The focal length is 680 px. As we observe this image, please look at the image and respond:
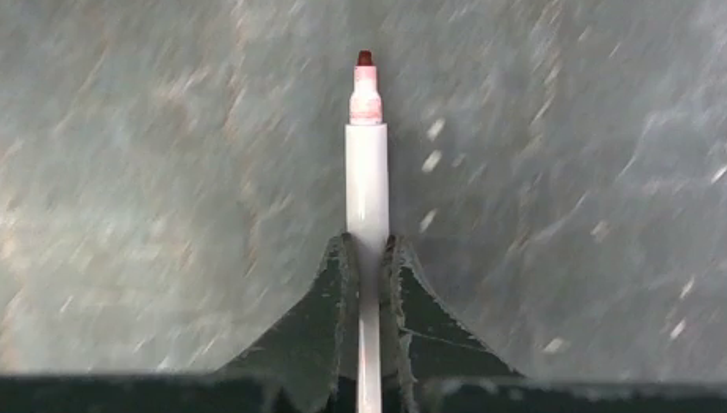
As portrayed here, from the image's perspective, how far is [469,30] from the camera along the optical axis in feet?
0.489

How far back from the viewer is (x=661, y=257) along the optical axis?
0.544ft

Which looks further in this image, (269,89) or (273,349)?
(269,89)

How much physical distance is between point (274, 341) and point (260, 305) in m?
0.066

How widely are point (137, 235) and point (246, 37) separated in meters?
0.049

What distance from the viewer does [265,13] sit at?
0.143 meters

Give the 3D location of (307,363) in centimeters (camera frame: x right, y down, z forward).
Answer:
(-0.7, 1.9, 8.3)

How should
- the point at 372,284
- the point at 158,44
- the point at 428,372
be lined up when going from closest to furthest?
1. the point at 428,372
2. the point at 372,284
3. the point at 158,44

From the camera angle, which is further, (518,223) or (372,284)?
(518,223)

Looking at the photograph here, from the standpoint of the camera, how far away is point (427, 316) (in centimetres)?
10.0

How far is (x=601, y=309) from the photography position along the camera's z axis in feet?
0.547

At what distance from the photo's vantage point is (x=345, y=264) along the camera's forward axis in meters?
0.125

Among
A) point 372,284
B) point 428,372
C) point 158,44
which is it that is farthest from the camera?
point 158,44

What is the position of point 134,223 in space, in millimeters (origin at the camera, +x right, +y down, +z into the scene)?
(-50, 3, 149)

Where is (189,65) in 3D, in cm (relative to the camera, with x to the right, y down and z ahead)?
(-3.7, -3.0, 14.4)

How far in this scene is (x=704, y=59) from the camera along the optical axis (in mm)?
157

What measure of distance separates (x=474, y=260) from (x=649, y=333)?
50 mm

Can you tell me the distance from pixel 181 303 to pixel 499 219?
7.5 centimetres

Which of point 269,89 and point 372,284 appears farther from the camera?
point 269,89

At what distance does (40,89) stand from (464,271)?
0.101m

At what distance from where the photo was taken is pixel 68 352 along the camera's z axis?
0.504 feet

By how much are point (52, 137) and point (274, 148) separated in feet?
0.152

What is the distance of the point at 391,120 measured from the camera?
151 mm
